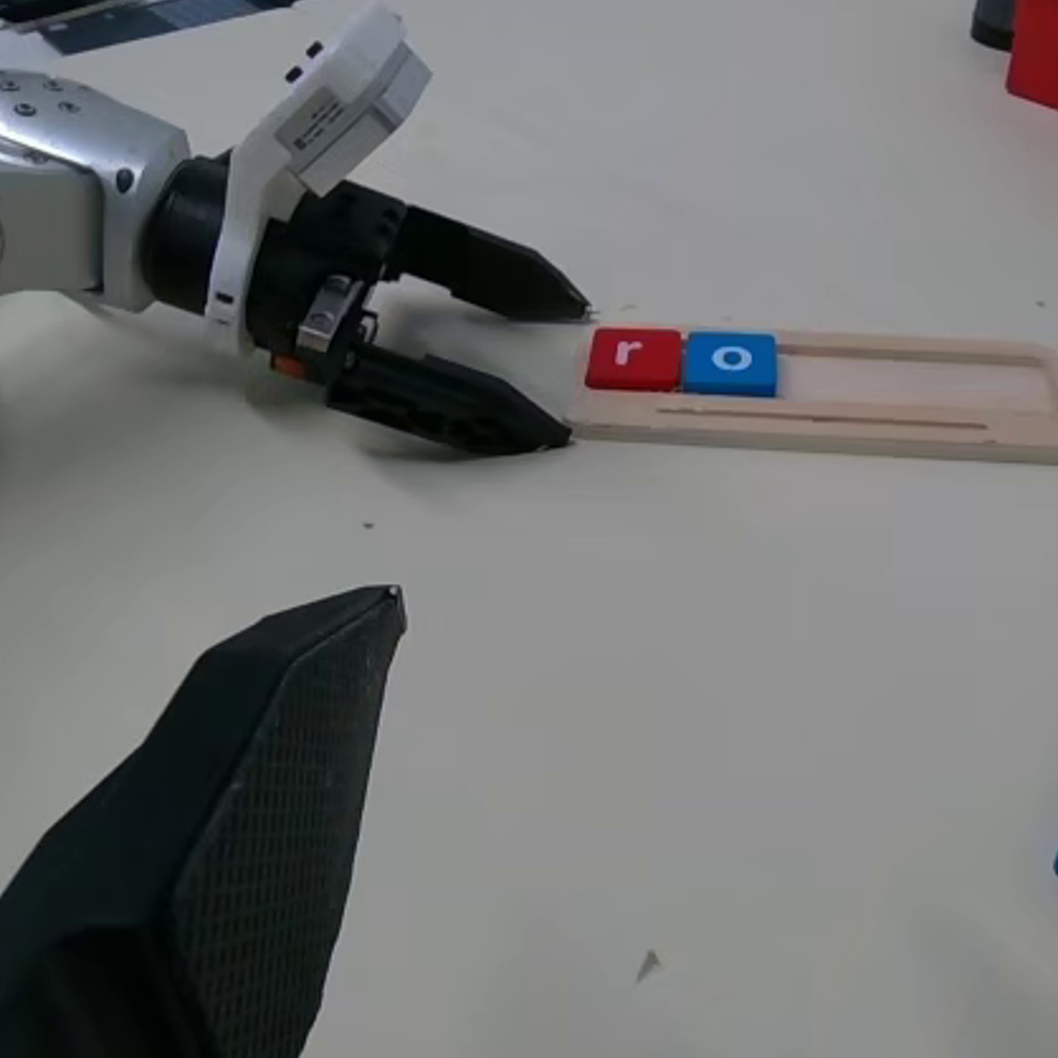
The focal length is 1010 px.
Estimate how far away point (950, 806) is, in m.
0.23
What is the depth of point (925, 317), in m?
0.39
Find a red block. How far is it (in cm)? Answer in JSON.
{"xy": [641, 360], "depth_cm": 35.2}
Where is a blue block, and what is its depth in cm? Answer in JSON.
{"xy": [732, 365], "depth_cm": 35.0}
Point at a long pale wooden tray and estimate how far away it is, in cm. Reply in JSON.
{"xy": [958, 434], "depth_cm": 32.3}
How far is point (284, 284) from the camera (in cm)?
30.1
